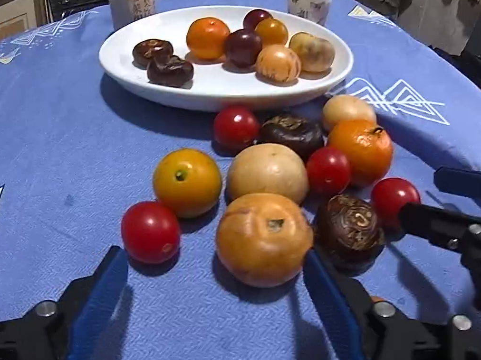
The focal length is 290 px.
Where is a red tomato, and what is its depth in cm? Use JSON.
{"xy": [150, 232], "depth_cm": 12.7}
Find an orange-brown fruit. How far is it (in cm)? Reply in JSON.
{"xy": [264, 239], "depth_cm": 11.6}
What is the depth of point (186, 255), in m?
0.15
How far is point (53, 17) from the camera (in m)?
1.06
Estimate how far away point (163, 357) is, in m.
0.11
